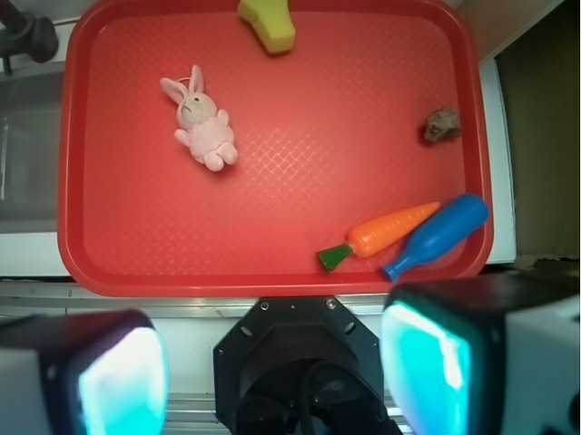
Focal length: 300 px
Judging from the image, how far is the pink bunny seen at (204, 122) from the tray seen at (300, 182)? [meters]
About 0.103 meters.
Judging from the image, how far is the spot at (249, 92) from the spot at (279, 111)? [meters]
About 0.036 meters.
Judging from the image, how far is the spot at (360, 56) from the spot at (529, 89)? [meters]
About 0.170 meters.
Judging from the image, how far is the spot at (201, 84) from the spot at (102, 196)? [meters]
About 0.144 meters.
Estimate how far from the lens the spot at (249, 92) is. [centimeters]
Approximately 29.4 centimeters.
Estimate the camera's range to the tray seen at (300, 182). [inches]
Estimated at 11.4 inches.
